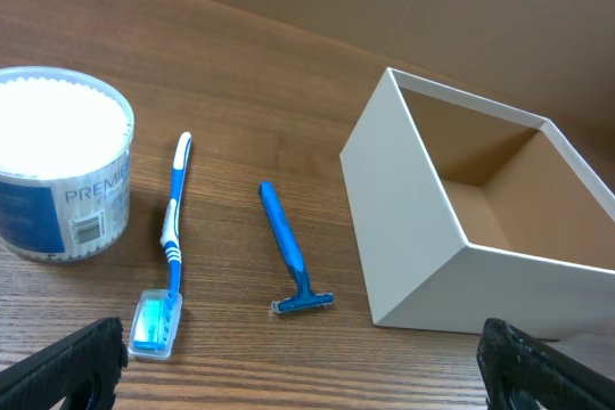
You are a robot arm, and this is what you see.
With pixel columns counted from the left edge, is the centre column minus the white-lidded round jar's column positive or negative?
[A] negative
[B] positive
B
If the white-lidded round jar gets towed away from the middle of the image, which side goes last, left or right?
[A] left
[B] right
B
